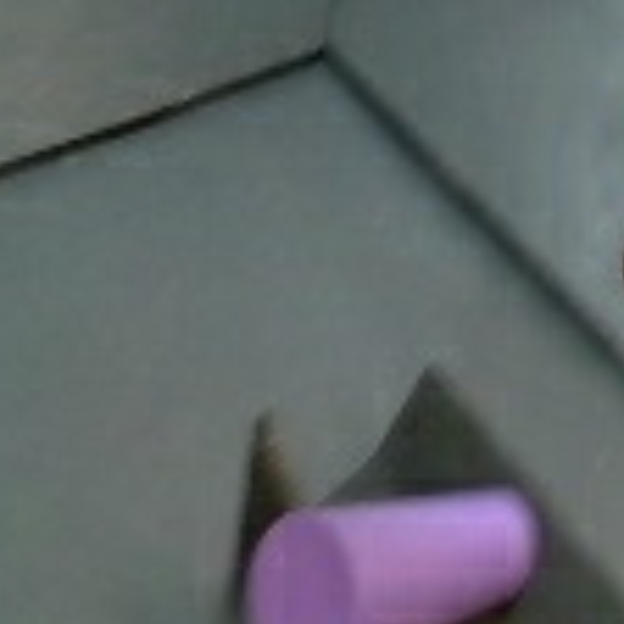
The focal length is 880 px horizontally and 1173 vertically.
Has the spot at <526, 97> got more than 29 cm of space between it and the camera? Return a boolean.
true
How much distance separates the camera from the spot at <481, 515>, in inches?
about 12.0 in
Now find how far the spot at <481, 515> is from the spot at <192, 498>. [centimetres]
about 12.3 cm
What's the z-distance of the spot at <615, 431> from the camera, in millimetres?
about 428 mm
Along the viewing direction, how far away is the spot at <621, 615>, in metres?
about 0.327 m
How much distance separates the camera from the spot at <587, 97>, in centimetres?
about 48.0 cm
